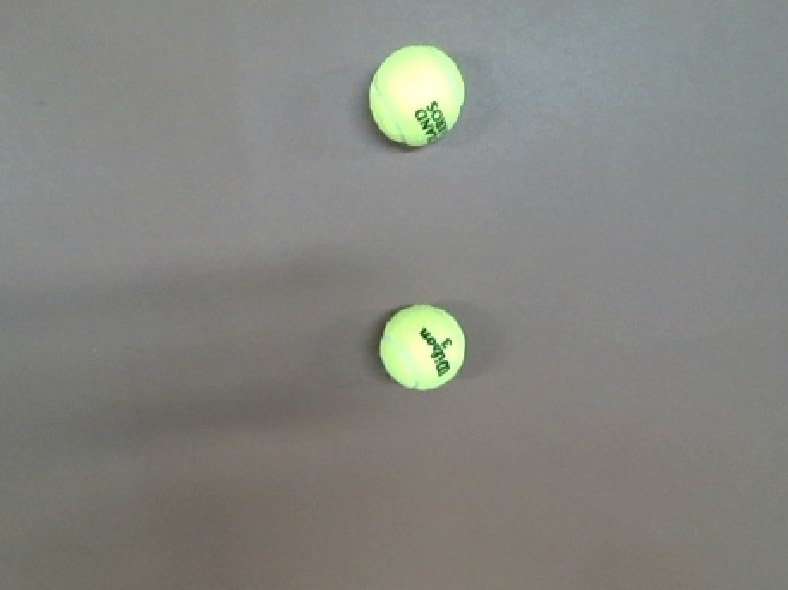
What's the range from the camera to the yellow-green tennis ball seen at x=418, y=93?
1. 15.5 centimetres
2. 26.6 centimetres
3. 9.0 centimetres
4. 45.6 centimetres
4

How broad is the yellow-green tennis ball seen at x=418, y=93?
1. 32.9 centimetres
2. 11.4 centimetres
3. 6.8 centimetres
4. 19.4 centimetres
3

